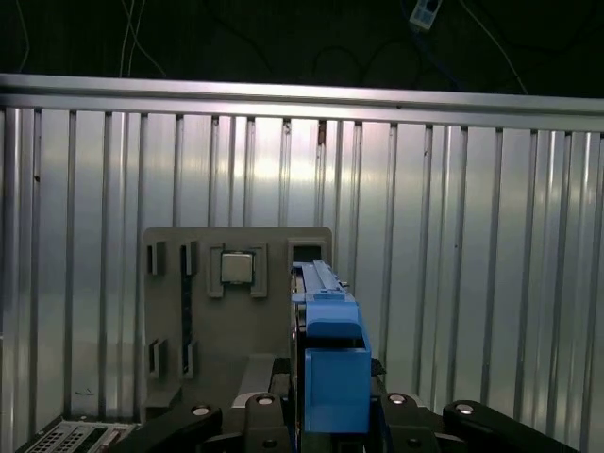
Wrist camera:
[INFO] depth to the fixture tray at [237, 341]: 41.7 cm
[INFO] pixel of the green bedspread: not in view
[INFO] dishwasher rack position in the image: can't see any dishwasher rack
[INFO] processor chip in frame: YES
